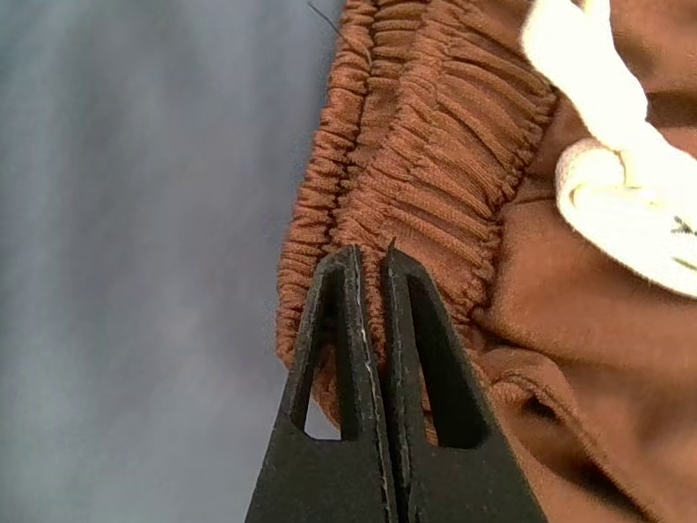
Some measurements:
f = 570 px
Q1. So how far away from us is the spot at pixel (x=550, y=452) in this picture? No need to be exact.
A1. 6 inches

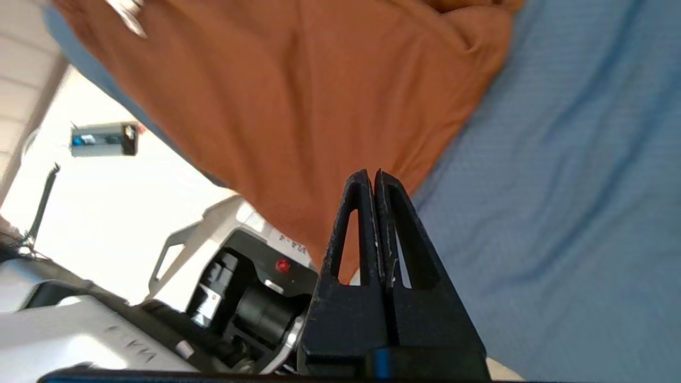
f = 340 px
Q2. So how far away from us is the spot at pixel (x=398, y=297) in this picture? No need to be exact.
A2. 3 inches

